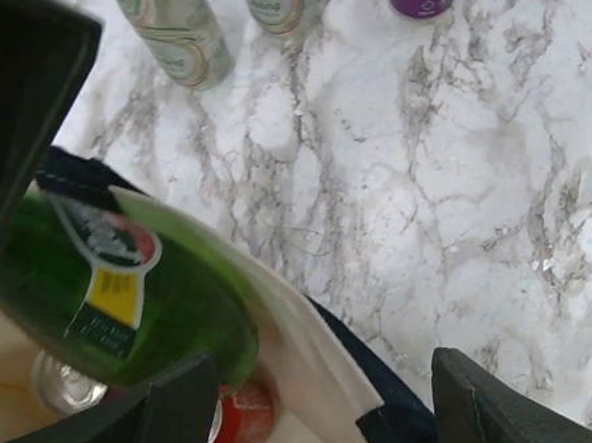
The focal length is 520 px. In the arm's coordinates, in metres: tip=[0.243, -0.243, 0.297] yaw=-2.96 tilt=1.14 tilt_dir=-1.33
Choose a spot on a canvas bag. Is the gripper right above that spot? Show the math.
Canvas bag: pixel (380, 438)
Spot straight below the gripper: (348, 380)
Error right in the image ≈ 0.012 m
Error up in the image ≈ -0.022 m
Image right, in the arm's axes = (cos(yaw), sin(yaw)) = (cos(-2.96), sin(-2.96)) = (-0.984, -0.181)
Image up, in the arm's axes = (-sin(yaw), cos(yaw)) = (0.181, -0.984)
Move = error right × image right + error up × image up = 0.012 × (-0.984, -0.181) + (-0.022) × (0.181, -0.984) = (-0.016, 0.019) m
New position = tip + move = (0.243, -0.243) + (-0.016, 0.019) = (0.227, -0.224) m
Distance to move = √((-0.016)² + 0.019²) = 0.025 m
Lined up (within 0.02 m)? 0.025 ≥ 0.02, so no
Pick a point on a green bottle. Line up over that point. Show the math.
Green bottle: pixel (106, 292)
Spot straight below the gripper: (348, 380)
Error right in the image ≈ -0.077 m
Error up in the image ≈ 0.026 m
Image right, in the arm's axes = (cos(yaw), sin(yaw)) = (cos(-2.96), sin(-2.96)) = (-0.984, -0.181)
Image up, in the arm's axes = (-sin(yaw), cos(yaw)) = (0.181, -0.984)
Move = error right × image right + error up × image up = -0.077 × (-0.984, -0.181) + 0.026 × (0.181, -0.984) = (0.080, -0.012) m
New position = tip + move = (0.243, -0.243) + (0.080, -0.012) = (0.323, -0.255) m
Distance to move = √(0.080² + (-0.012)²) = 0.081 m
Lined up before the move (within 0.02 m)? 0.081 ≥ 0.02, so no
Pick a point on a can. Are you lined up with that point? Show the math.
Can: pixel (244, 414)
Spot straight below the gripper: (348, 380)
Error right in the image ≈ -0.085 m
Error up in the image ≈ -0.006 m
Image right, in the arm's axes = (cos(yaw), sin(yaw)) = (cos(-2.96), sin(-2.96)) = (-0.984, -0.181)
Image up, in the arm's axes = (-sin(yaw), cos(yaw)) = (0.181, -0.984)
Move = error right × image right + error up × image up = -0.085 × (-0.984, -0.181) + (-0.006) × (0.181, -0.984) = (0.083, 0.021) m
New position = tip + move = (0.243, -0.243) + (0.083, 0.021) = (0.326, -0.222) m
Distance to move = √(0.083² + 0.021²) = 0.086 m
Lined up (within 0.02 m)? 0.086 ≥ 0.02, so no
